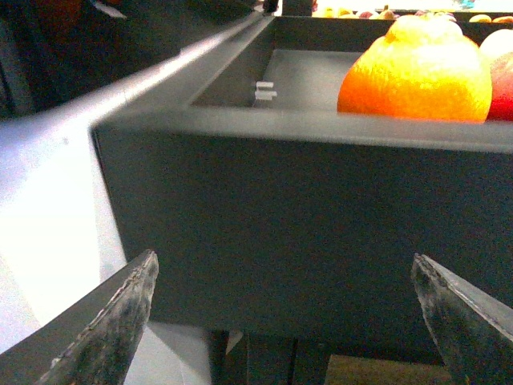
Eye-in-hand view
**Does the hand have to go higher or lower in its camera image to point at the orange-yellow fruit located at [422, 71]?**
up

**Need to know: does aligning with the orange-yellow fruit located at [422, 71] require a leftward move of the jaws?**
no

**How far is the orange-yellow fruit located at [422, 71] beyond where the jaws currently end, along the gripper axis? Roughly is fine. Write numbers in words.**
ten centimetres

